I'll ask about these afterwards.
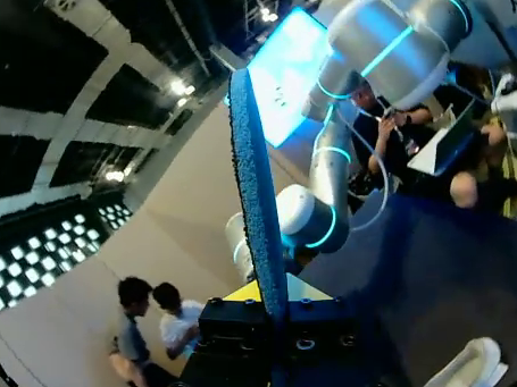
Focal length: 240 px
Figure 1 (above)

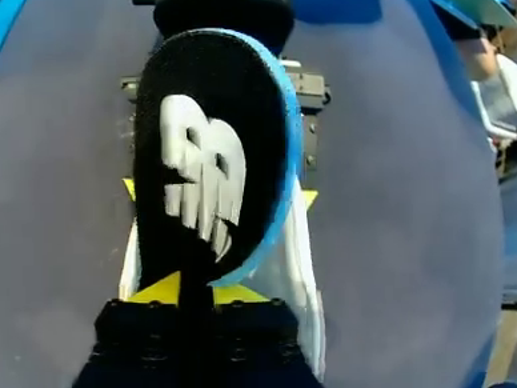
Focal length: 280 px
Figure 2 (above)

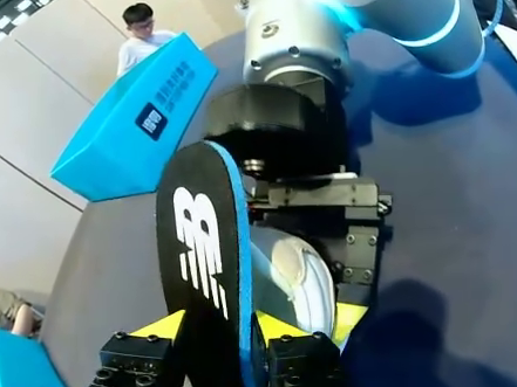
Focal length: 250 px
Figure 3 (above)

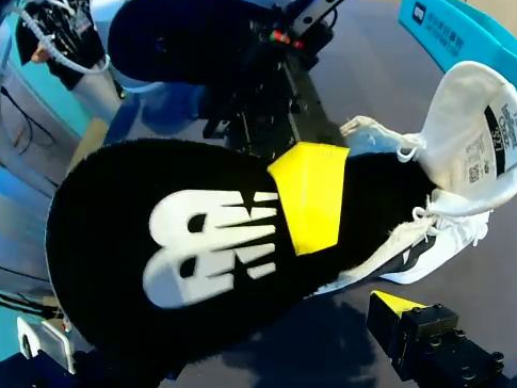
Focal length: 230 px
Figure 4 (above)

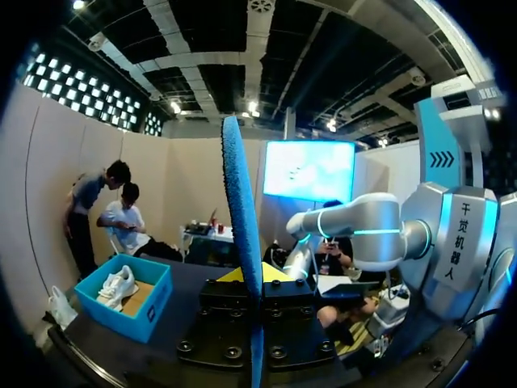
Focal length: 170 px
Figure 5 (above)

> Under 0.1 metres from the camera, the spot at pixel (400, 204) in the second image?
nope
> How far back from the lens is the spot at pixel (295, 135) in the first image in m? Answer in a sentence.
Looking through the camera, the spot at pixel (295, 135) in the first image is about 2.12 metres away.
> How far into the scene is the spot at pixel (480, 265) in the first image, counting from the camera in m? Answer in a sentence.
Relative to the camera, the spot at pixel (480, 265) in the first image sits at a depth of 0.33 metres.
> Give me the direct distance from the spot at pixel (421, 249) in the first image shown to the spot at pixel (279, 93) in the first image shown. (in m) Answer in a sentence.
The Euclidean distance from the spot at pixel (421, 249) in the first image shown to the spot at pixel (279, 93) in the first image shown measures 1.56 metres.
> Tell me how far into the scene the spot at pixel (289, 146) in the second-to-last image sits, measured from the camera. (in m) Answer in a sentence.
The camera sees the spot at pixel (289, 146) in the second-to-last image at a depth of 0.07 metres.
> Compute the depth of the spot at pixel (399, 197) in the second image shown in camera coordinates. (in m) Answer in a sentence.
The scene depth at the spot at pixel (399, 197) in the second image shown is 0.24 metres.
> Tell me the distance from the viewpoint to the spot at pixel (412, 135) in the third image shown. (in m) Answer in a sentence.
The spot at pixel (412, 135) in the third image shown lies at roughly 0.23 metres from the camera.
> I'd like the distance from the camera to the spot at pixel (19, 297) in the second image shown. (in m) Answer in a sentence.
The image puts the spot at pixel (19, 297) in the second image shown at a depth of 0.17 metres.
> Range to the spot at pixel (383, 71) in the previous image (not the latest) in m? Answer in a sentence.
The camera sees the spot at pixel (383, 71) in the previous image (not the latest) at a depth of 0.28 metres.
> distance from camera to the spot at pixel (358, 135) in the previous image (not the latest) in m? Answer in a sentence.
The camera is separated from the spot at pixel (358, 135) in the previous image (not the latest) by 0.11 metres.
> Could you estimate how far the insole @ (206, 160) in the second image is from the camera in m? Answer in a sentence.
Looking through the camera, the insole @ (206, 160) in the second image is about 0.10 metres away.
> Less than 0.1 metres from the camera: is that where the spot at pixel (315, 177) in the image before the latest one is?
yep
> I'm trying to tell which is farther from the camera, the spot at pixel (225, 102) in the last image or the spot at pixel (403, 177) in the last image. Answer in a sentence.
When the spot at pixel (225, 102) in the last image and the spot at pixel (403, 177) in the last image are compared by camera distance, the farther is the spot at pixel (225, 102) in the last image.
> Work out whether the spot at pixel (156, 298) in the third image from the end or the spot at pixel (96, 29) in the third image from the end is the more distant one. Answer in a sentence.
Between the spot at pixel (156, 298) in the third image from the end and the spot at pixel (96, 29) in the third image from the end, the more distant from the lens is the spot at pixel (96, 29) in the third image from the end.
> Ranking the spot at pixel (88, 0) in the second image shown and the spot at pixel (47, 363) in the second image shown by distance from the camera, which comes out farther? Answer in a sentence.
Of the spot at pixel (88, 0) in the second image shown and the spot at pixel (47, 363) in the second image shown, the more distant from the viewpoint is the spot at pixel (88, 0) in the second image shown.
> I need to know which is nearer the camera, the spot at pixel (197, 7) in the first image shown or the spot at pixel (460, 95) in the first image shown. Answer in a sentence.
The nearer to the camera, of the spot at pixel (197, 7) in the first image shown and the spot at pixel (460, 95) in the first image shown, is the spot at pixel (460, 95) in the first image shown.
